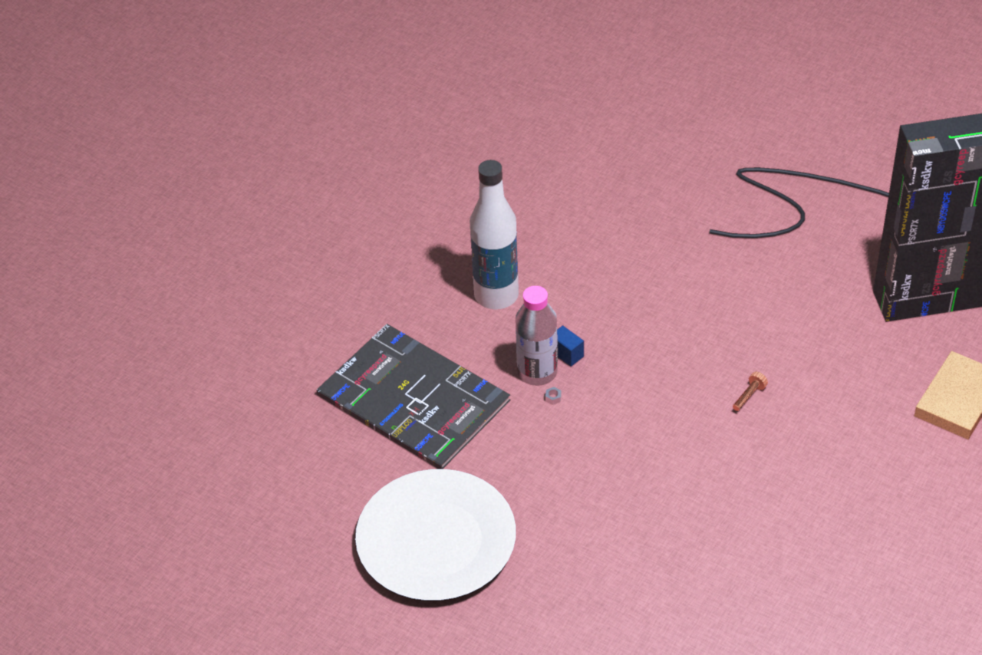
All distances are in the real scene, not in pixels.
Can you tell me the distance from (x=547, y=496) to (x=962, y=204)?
628mm

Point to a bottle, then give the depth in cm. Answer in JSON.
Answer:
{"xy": [493, 241], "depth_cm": 249.2}

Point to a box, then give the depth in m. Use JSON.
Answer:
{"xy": [953, 396], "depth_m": 2.433}

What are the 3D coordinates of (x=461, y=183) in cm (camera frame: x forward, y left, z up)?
(275.1, 4.2, 20.4)

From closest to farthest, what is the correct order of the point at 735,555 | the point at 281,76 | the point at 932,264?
the point at 735,555 < the point at 932,264 < the point at 281,76

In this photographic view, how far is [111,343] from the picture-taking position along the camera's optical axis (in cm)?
257.1

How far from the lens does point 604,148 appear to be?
2789mm

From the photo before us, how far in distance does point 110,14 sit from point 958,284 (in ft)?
4.514

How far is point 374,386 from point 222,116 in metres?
0.590

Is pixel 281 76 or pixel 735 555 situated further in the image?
pixel 281 76

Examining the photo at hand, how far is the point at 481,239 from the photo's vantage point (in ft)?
8.184

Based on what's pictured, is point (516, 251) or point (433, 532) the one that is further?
point (516, 251)

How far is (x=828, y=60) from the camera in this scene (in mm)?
2899

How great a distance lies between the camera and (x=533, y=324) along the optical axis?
7.930ft

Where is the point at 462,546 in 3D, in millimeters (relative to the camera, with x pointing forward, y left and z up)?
(2328, 34, -263)

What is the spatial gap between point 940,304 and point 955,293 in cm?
2.5

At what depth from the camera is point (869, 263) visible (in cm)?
261.9

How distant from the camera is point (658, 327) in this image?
2.556 meters

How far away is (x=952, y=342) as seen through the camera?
2520 mm
